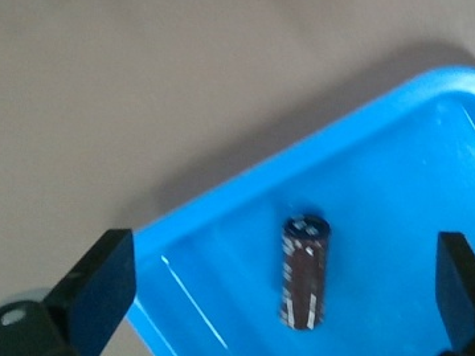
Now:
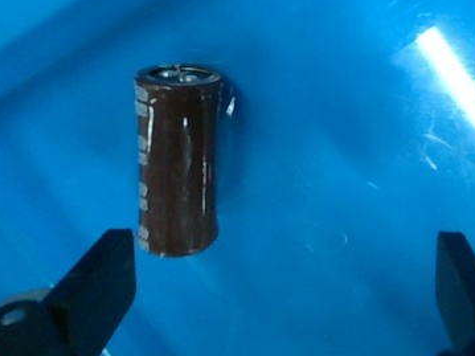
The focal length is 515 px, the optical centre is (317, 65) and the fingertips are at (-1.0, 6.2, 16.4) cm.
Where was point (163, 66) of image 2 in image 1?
[294, 218]
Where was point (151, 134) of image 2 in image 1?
[291, 263]
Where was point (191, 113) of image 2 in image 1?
[314, 252]
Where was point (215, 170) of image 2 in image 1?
[324, 279]
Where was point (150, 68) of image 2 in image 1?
[286, 218]
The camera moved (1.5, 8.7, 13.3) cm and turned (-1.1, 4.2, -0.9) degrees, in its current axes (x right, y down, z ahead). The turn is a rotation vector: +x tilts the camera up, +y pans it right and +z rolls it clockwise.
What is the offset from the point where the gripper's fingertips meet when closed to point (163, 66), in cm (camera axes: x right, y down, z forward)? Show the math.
Match in image 1: (294, 218)
Lens distortion: small
Without the rotation = (294, 218) rotated by (1.1, -4.2, 0.9) degrees = (254, 208)
Parallax in y = 208 − 66 = 142 px
Pixels from centre = 208 − 65 = 143 px
Depth = (focal length × move down − pixels from centre × move ahead) / parallax = (515 × 8.7 − 143 × 13.3) / 142 = (4480.5 − 1901.9) / 142 = 2578.6 / 142 = 18.2 cm
Right of the camera = (x − centre x) × depth / focal length = (163 − 317) × 18.2 / 515 = -5.4 cm
Down from the camera = (y − centre y) × depth / focal length = (66 − 65) × 18.2 / 515 = 0.0 cm
From the fingertips = (right, down, depth) − fingertips = (-5.4, 0.0, 18.2) − (-1.0, 6.2, 16.4) = (-4.4, -6.2, 1.8) cm
Would closing now pinch that exact spot? no
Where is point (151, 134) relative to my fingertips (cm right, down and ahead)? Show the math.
Match in image 1: (291, 263)
Lens distortion: small
Without the rotation = (291, 263) rotated by (1.1, -4.2, 0.9) degrees = (250, 252)
Parallax in y = 252 − 134 = 118 px
Pixels from centre = 252 − 65 = 187 px
Depth = (focal length × move down − pixels from centre × move ahead) / parallax = (515 × 8.7 − 187 × 13.3) / 118 = (4480.5 − 2487.1) / 118 = 1993.4 / 118 = 16.9 cm
Right of the camera = (x − centre x) × depth / focal length = (151 − 317) × 16.9 / 515 = -5.4 cm
Down from the camera = (y − centre y) × depth / focal length = (134 − 65) × 16.9 / 515 = 2.3 cm
From the fingertips = (right, down, depth) − fingertips = (-5.4, 2.3, 16.9) − (-1.0, 6.2, 16.4) = (-4.4, -3.9, 0.5) cm
Would closing now pinch that exact spot? no
